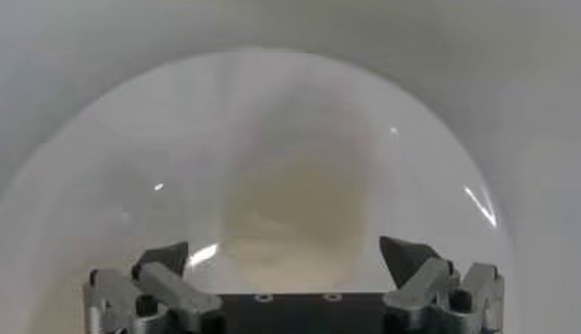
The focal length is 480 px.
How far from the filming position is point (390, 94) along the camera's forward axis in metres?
0.275

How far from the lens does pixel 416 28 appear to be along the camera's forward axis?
0.988ft

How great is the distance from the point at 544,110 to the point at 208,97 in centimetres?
23.3

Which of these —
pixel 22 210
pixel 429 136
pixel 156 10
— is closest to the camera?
pixel 22 210

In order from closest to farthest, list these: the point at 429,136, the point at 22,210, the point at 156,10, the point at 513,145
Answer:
the point at 22,210 → the point at 156,10 → the point at 429,136 → the point at 513,145

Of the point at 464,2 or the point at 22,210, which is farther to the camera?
the point at 464,2

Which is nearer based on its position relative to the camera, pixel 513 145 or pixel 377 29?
pixel 377 29

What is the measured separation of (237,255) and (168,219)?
0.045 meters

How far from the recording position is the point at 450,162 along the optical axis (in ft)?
0.951

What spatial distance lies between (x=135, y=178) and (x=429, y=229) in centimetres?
17.8

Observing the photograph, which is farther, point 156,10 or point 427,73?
point 427,73

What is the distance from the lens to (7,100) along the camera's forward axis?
23.5cm

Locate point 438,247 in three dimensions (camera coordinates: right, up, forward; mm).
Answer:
(91, -50, 302)

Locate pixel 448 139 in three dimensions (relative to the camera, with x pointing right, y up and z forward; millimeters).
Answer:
(93, 17, 287)

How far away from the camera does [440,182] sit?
29.2cm

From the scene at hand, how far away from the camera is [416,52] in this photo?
30.2 cm

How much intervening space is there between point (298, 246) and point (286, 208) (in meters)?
0.023

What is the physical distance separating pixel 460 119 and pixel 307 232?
0.413 feet

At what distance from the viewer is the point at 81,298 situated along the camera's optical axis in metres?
0.247

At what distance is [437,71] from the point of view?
307mm

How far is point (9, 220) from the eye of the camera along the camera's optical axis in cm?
22.0

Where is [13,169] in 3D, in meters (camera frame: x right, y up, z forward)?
(-0.143, -0.002, 0.238)

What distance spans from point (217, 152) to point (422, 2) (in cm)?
16.3
